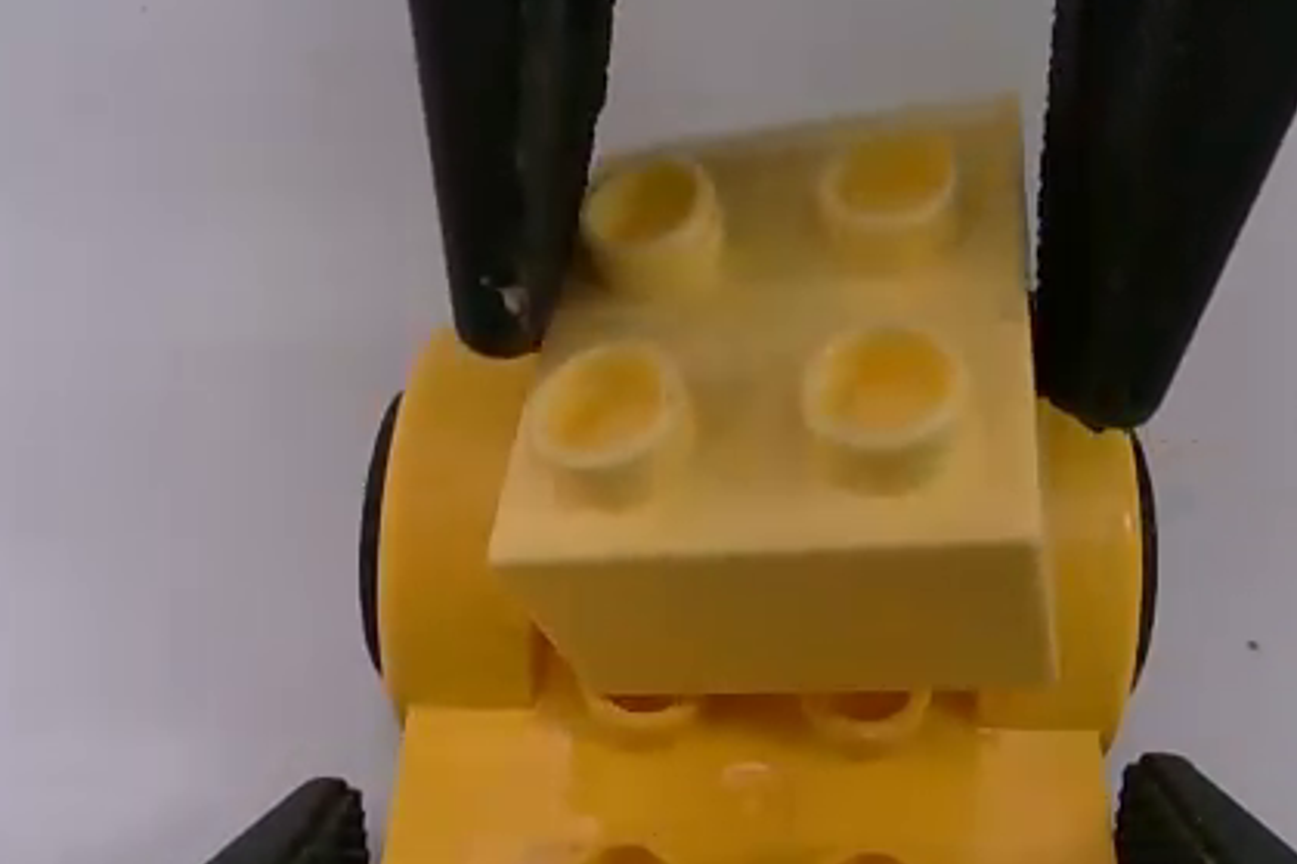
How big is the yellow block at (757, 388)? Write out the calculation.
Real span ≈ 3.8 cm
Endpoints: (741, 141), (777, 691)
Span in pixels = √((777 - 741)² + (691 - 141)²) = 551 px
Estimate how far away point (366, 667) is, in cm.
11.2
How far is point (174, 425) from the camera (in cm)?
12.7
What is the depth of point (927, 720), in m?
0.09
